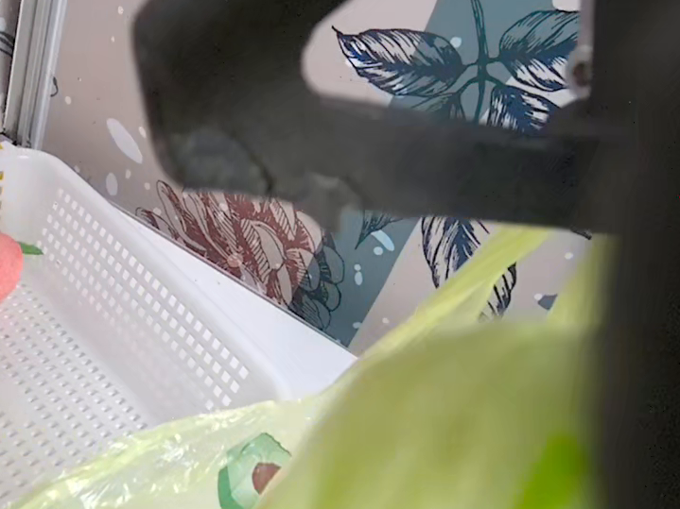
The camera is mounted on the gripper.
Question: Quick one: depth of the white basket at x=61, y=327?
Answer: 54.0 centimeters or so.

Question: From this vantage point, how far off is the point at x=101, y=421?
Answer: I'd estimate 48.7 centimeters.

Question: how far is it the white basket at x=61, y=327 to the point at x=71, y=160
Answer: Roughly 35.4 centimeters in a straight line.

